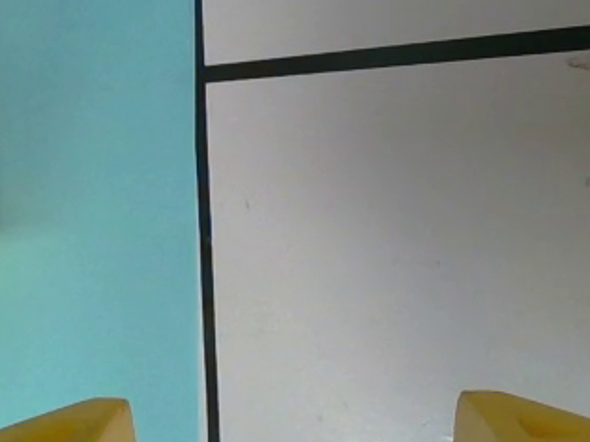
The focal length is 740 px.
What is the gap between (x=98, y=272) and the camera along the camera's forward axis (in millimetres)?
201

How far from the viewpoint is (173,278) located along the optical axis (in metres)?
0.18

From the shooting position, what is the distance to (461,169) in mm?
136

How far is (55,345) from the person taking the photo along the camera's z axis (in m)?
0.22

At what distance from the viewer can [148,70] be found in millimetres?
181

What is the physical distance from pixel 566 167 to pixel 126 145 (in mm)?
110

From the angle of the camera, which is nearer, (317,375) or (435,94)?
(435,94)

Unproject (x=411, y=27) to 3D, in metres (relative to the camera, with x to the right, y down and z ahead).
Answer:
(0.022, -0.037, 0.138)

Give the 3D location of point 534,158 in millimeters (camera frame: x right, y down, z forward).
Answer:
(41, -11, 128)

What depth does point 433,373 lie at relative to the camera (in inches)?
5.70

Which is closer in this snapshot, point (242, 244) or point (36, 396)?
point (242, 244)

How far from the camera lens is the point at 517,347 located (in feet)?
0.44

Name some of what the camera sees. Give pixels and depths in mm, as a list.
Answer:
- paper (79, 173): 202 mm

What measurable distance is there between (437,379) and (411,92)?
5.5 centimetres

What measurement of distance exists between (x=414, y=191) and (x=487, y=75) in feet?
0.09

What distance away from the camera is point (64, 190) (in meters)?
0.21

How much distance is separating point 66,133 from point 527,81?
12.9cm

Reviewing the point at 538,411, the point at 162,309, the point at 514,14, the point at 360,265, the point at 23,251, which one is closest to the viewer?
the point at 538,411
